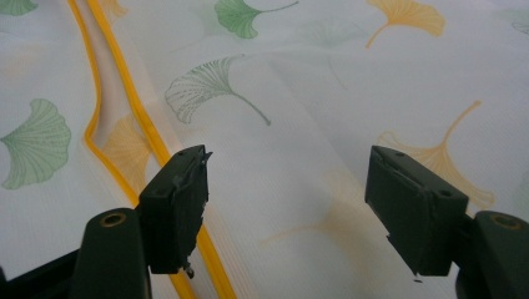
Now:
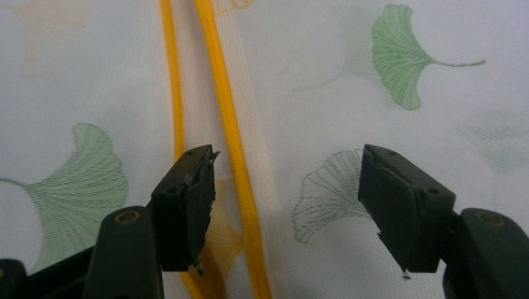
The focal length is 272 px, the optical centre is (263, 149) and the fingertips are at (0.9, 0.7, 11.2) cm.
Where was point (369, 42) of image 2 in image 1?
[215, 15]
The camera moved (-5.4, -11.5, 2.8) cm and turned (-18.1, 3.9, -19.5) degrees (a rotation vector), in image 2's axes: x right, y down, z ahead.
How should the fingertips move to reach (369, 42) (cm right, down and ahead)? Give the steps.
Same point in image 1: (215, 15)
Lens distortion: small
Corrected for the turn = (215, 15) rotated by (18.1, -3.9, 19.5) degrees = (259, -133)
Disparity in y = -133 - 42 = -175 px
Pixels from centre = -133 - 149 = -282 px
Depth = (focal length × move down - pixels from centre × move ahead) / disparity = (272 × (-11.5) - (-282) × 2.8) / (-175) = (-3128 - (-789.6)) / (-175) = -2338.4 / (-175) = 13.4 cm
Right of the camera = (x - centre x) × depth / focal length = (369 - 263) × 13.4 / 272 = 5.2 cm
Down from the camera = (y - centre y) × depth / focal length = (42 - 149) × 13.4 / 272 = -5.3 cm
Offset = (right, down, depth) - fingertips = (5.2, -5.3, 13.4) - (0.9, 0.7, 11.2) = (4.3, -6.0, 2.2) cm
Between the fingers? no
